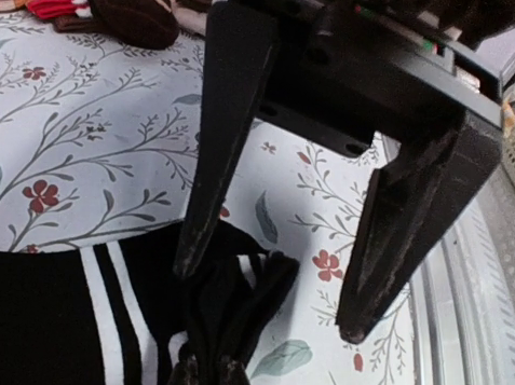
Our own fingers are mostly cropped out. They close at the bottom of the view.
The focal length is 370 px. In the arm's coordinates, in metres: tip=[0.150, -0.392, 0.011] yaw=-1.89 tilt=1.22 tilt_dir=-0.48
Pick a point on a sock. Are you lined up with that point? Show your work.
Sock: at (136, 10)
Where the gripper would land if lowered vertically: (209, 377)
Offset right in the picture ≈ -0.053 m
Offset up in the picture ≈ 0.209 m
Picture right, in the arm's axes = (cos(yaw), sin(yaw)) = (cos(-1.89), sin(-1.89)) = (-0.314, -0.949)
Picture up, in the arm's axes = (-sin(yaw), cos(yaw)) = (0.949, -0.314)
Move = offset right × picture right + offset up × picture up = -0.053 × (-0.314, -0.949) + 0.209 × (0.949, -0.314) = (0.215, -0.015) m
Goal = tip + move = (0.150, -0.392) + (0.215, -0.015) = (0.365, -0.407) m
Length of the move = √(0.215² + (-0.015)²) = 0.216 m
Lined up (within 0.02 m)? 0.216 ≥ 0.02, so no
